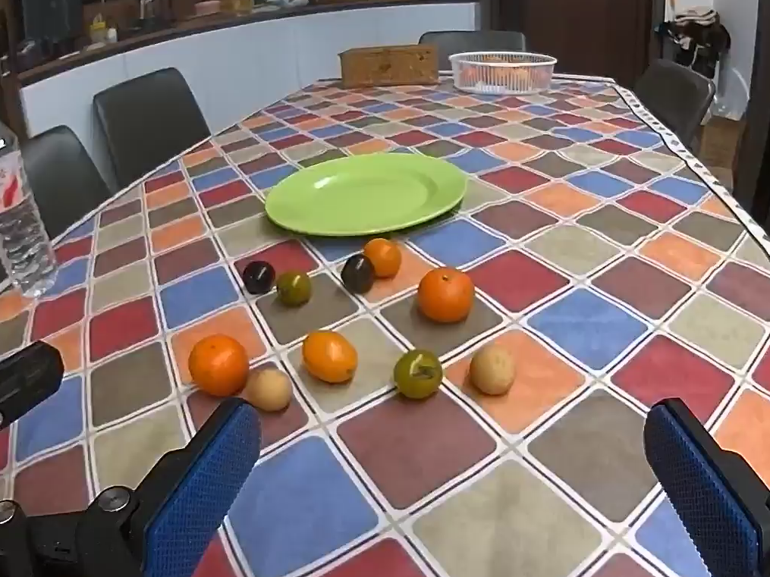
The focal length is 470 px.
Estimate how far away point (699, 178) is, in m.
0.566
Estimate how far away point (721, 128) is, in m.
1.788
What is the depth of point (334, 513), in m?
0.199
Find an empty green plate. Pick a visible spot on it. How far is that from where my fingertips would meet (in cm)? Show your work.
Where the fingertips would meet: pixel (456, 389), depth: about 12.9 cm
Empty green plate: pixel (367, 192), depth: about 51.6 cm
Ahead = object depth - fingertip depth = 51.6 - 12.9 = 38.7 cm
Right of the fingertips: about -9.7 cm
Down from the fingertips: about -11.3 cm
Total distance = sqrt(ahead^2 + right^2 + down^2) = sqrt(38.7^2 + (-9.7)^2 + (-11.3)^2) = 41.5 cm
